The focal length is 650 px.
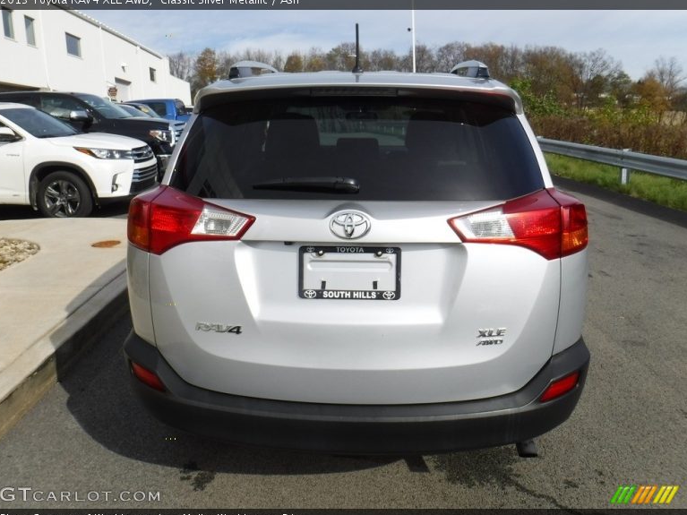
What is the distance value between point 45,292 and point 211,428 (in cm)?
343

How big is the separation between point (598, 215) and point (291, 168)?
331 inches

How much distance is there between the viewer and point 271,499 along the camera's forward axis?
9.20 ft

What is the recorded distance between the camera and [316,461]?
3.11 metres

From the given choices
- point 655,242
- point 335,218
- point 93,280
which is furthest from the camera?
point 655,242

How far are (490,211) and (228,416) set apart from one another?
126cm

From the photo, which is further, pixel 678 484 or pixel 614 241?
pixel 614 241

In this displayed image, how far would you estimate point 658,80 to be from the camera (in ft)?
132

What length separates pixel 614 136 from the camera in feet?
51.5

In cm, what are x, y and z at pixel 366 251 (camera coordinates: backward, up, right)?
(-238, 2, 9)

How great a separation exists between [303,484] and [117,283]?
3.23 metres

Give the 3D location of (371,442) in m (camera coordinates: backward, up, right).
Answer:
(-2.43, -0.69, 0.10)

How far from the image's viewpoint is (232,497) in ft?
9.24

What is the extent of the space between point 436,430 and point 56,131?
30.8ft

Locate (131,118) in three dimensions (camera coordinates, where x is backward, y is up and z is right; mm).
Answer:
(-13281, 2852, -4359)

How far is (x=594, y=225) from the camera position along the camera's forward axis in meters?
9.07

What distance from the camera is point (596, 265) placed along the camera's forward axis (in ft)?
22.5

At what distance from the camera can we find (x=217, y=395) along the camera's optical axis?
2510 millimetres

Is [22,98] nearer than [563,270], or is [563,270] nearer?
[563,270]

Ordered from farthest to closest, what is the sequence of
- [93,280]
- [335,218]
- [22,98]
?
[22,98] > [93,280] > [335,218]

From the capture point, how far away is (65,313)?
15.5 feet

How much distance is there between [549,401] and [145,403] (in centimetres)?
166

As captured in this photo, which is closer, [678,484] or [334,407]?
[334,407]
